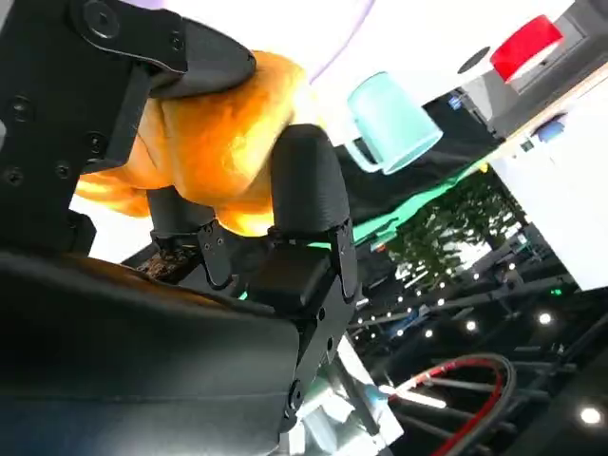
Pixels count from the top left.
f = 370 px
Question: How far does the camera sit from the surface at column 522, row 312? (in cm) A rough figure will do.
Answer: 487 cm from the camera.

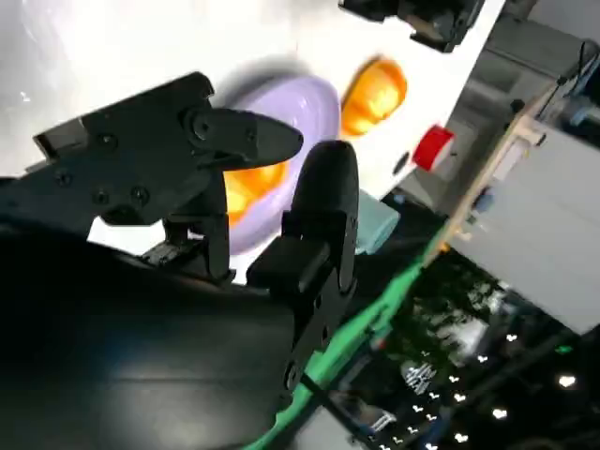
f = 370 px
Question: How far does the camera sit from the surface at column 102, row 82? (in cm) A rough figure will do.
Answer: 19 cm from the camera.

